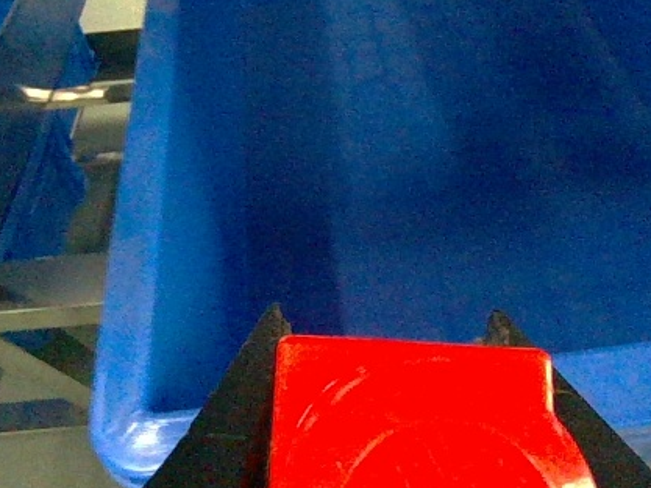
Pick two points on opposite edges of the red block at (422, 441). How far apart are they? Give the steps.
Real size: about 3.1 cm
Opposite edges: (270, 441), (573, 441)
Size in the image = 573 - 270 = 303 px
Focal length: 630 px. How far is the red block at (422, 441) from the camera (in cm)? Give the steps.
Distance = focal length * real size / size in the image = 630 * 3.1 / 303 = 6.4 cm
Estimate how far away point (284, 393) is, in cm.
6.8
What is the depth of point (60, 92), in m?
0.615
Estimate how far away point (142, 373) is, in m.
0.188
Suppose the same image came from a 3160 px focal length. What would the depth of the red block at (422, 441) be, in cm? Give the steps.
Distance = focal length * real size / size in the image = 3160 * 3.1 / 303 = 32.3 cm
